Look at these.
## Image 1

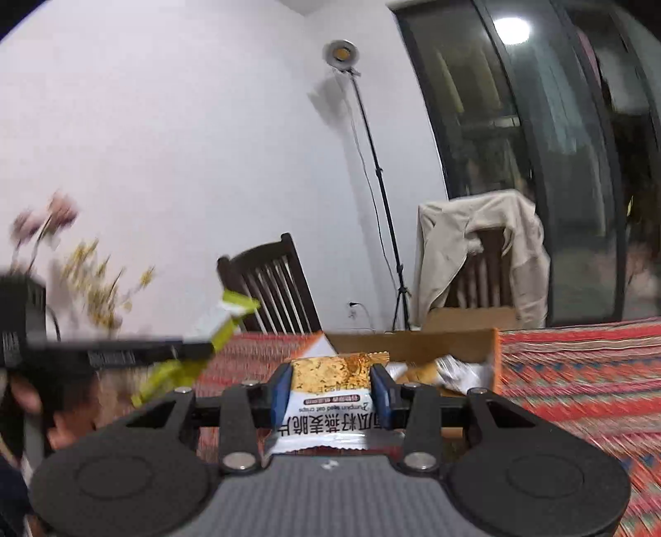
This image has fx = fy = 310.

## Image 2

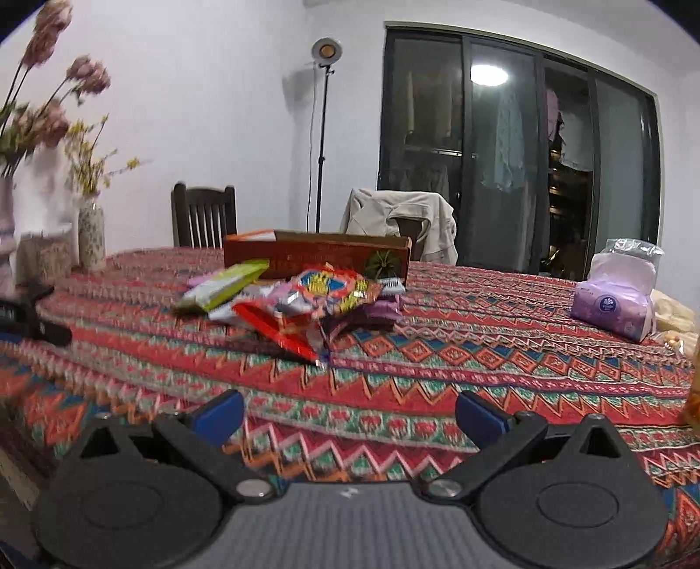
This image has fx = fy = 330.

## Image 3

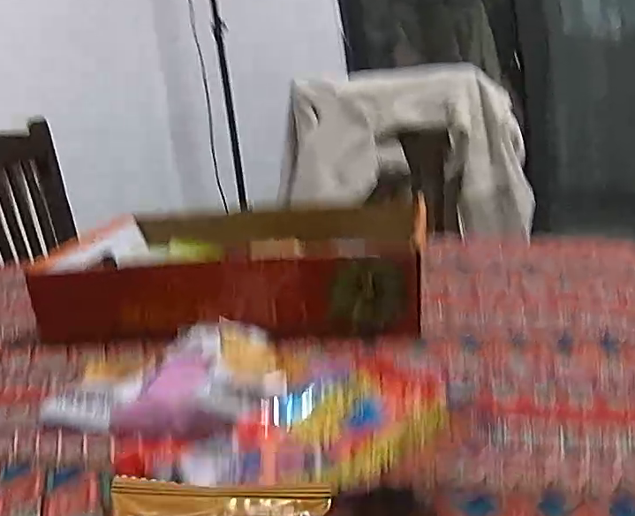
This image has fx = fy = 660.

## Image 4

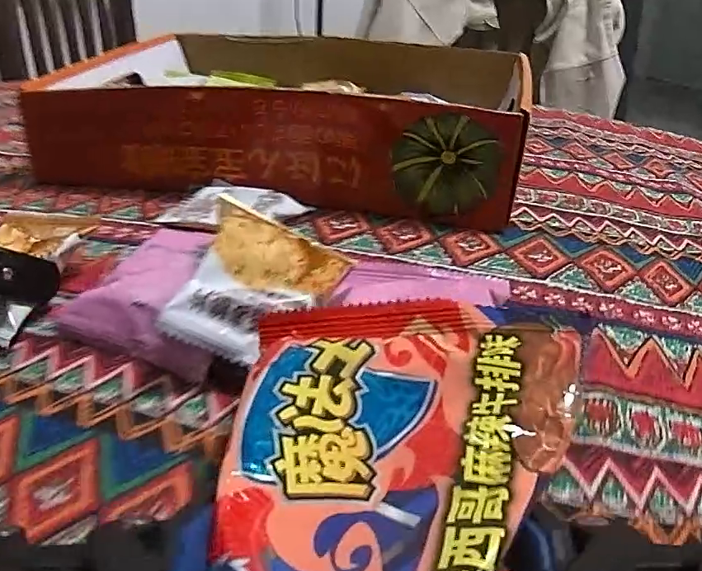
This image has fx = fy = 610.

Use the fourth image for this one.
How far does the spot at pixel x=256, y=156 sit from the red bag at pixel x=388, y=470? 25.4 cm.
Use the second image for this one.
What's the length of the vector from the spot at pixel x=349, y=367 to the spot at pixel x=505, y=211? 247.6 cm.
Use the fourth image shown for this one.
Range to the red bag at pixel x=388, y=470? 11.9 cm.
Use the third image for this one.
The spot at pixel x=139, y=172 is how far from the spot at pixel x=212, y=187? 33.2 cm.
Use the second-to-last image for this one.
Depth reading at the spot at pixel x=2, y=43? 126.8 cm.
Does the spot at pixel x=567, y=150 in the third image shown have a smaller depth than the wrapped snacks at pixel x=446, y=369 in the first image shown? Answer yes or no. No.
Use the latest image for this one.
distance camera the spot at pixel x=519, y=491 11.0 cm.
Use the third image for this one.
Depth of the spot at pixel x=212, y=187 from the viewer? 216.5 cm.
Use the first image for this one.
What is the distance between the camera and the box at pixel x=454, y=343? 46.6 cm.
